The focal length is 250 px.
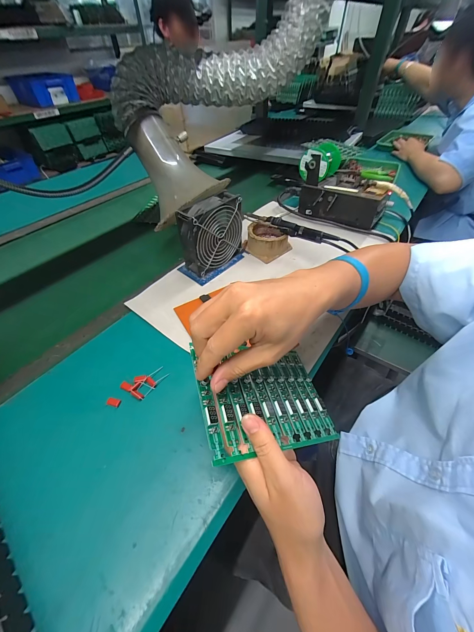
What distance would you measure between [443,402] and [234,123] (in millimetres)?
1234

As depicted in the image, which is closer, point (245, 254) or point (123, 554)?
point (123, 554)

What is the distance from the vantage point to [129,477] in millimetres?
268

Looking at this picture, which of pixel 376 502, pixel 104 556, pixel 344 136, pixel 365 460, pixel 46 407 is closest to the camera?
pixel 104 556

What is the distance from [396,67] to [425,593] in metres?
1.707

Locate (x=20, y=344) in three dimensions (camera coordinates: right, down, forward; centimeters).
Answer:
(-35.8, 4.7, 41.6)

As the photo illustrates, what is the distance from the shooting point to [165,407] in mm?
318

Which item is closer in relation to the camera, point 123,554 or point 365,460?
point 123,554

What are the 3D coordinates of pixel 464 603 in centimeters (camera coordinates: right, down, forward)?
(15.5, 19.6, 17.1)

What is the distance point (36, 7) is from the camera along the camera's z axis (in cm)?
141.0

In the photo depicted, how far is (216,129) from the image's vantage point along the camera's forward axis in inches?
44.16

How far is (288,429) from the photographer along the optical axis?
263mm

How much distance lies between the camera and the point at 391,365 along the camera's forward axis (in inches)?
25.98

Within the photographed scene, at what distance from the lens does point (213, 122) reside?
1.069 m

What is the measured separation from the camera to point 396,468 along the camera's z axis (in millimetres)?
301

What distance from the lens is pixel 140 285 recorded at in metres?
0.502

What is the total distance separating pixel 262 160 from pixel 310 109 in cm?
90.9

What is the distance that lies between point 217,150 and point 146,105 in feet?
1.693

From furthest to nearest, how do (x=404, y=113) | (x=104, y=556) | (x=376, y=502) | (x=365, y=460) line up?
(x=404, y=113), (x=365, y=460), (x=376, y=502), (x=104, y=556)

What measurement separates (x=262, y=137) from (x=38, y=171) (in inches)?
63.25

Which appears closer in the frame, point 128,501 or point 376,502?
point 128,501

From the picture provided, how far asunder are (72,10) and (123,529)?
2.533 metres

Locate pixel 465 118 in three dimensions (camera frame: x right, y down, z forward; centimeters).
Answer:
(61.8, -53.4, 67.9)
